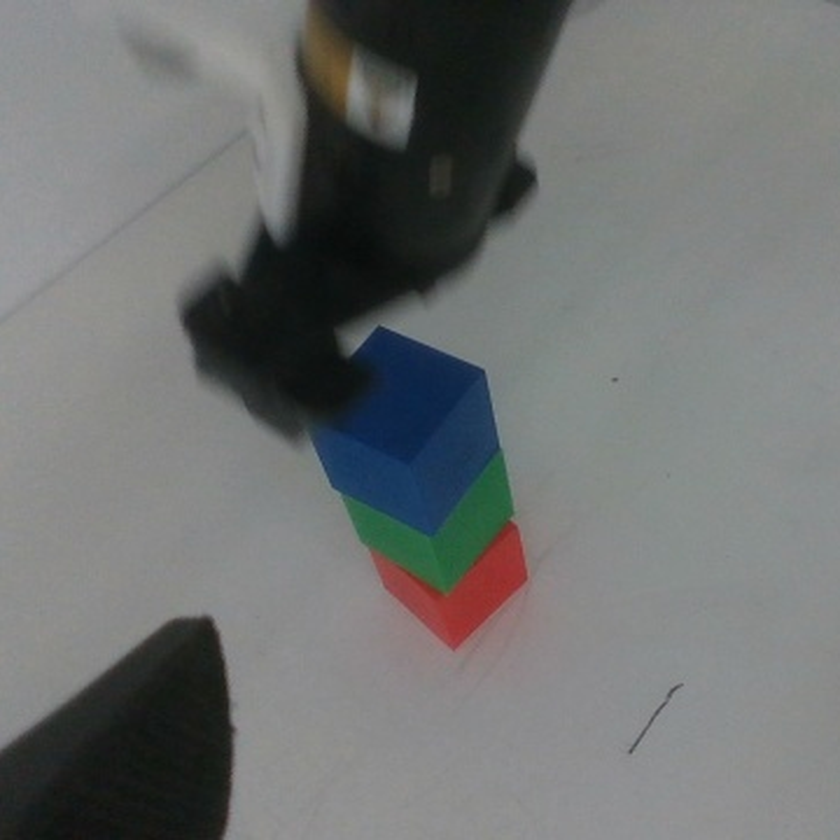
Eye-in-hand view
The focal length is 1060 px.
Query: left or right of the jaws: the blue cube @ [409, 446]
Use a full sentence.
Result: Aligning the TCP with the blue cube @ [409, 446] requires a shift to the left.
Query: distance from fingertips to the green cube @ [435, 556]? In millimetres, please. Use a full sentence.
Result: The green cube @ [435, 556] is located 300 mm from the end effector's fingertips.
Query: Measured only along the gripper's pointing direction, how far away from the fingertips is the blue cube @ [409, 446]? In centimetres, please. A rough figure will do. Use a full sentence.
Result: The along-axis distance from the fingertips to the blue cube @ [409, 446] works out to 24 cm.
